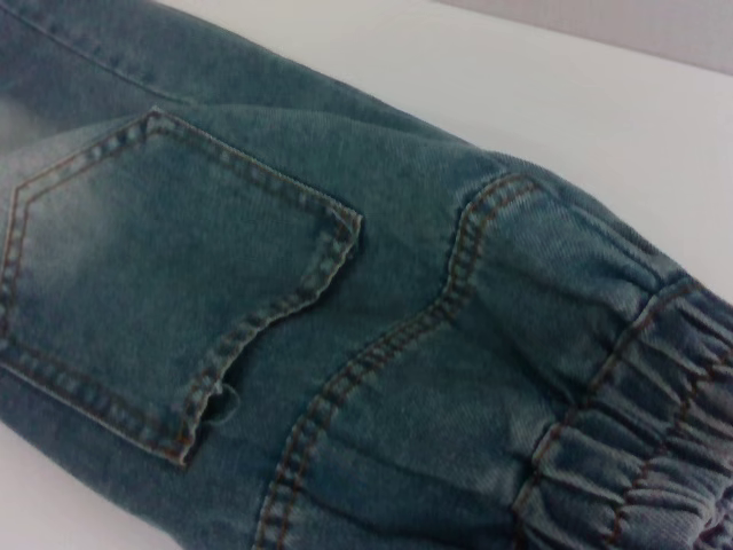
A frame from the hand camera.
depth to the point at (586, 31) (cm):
34.3
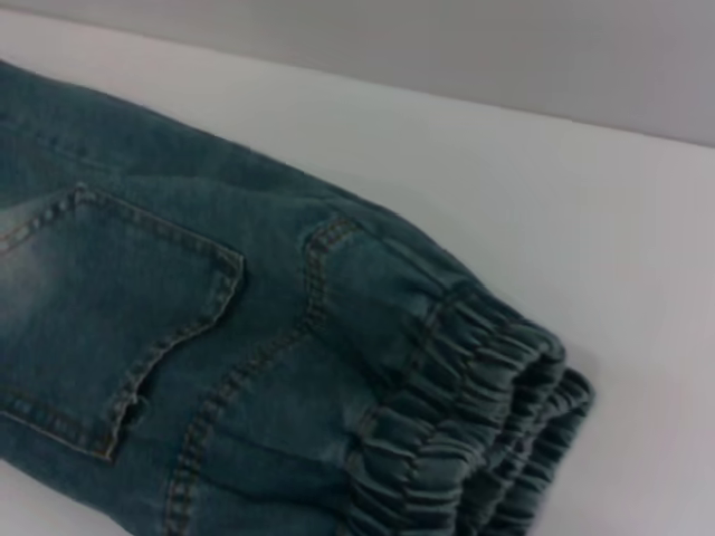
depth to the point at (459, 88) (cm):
41.3
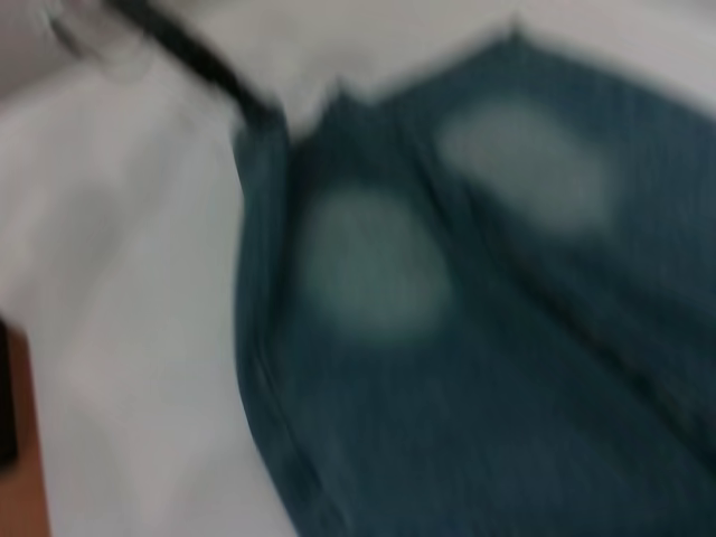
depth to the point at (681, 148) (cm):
39.6
